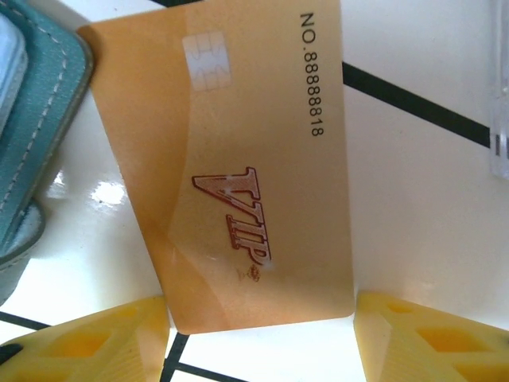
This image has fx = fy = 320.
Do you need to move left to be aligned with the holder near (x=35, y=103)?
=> yes
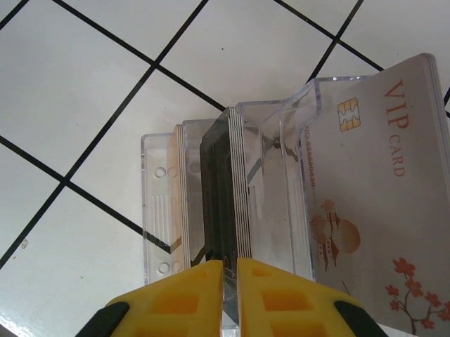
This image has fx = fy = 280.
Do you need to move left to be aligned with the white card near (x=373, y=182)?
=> no
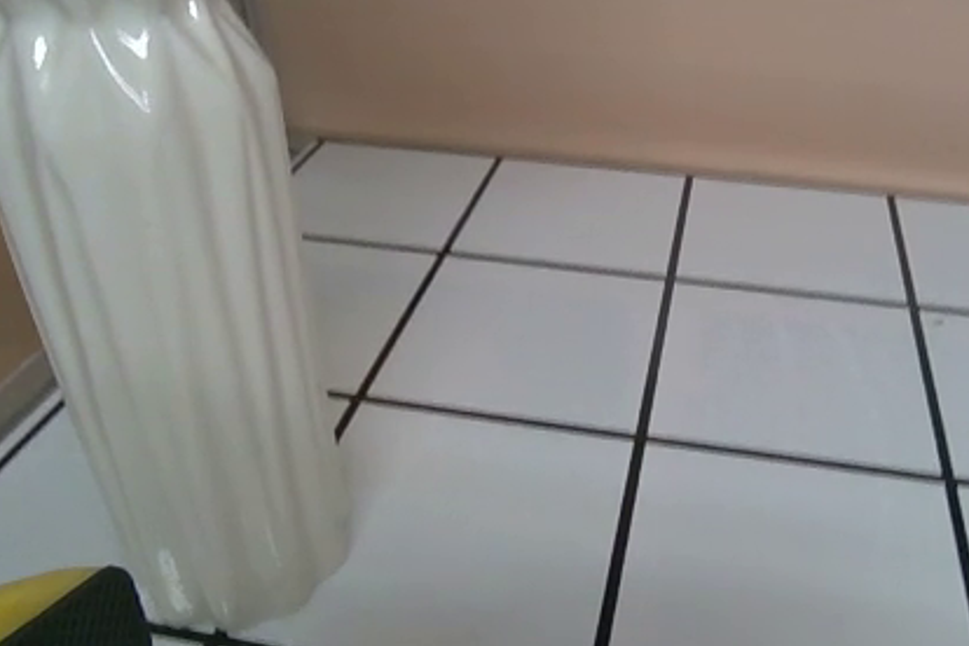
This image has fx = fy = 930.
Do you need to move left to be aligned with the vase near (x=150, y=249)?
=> yes
